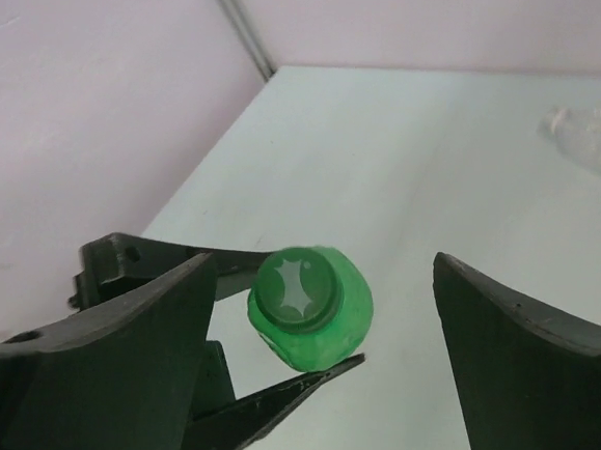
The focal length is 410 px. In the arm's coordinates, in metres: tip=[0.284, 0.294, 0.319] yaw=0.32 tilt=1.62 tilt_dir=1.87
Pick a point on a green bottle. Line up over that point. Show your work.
Green bottle: at (308, 298)
Spot straight below the gripper: (324, 265)
Offset right in the image ~ -0.006 m
Offset up in the image ~ -0.013 m
Image right, in the arm's axes = (cos(yaw), sin(yaw)) = (cos(0.32), sin(0.32)) = (0.949, 0.315)
Image up, in the arm's axes = (-sin(yaw), cos(yaw)) = (-0.315, 0.949)
Move = offset right * image right + offset up * image up = -0.006 * (0.949, 0.315) + (-0.013) * (-0.315, 0.949) = (-0.002, -0.014) m
Goal = tip + move = (0.284, 0.294) + (-0.002, -0.014) = (0.282, 0.280) m
Distance to move = sqrt((-0.002)**2 + (-0.014)**2) = 0.014 m
Lined up already (within 0.02 m)? 0.014 < 0.02, so yes
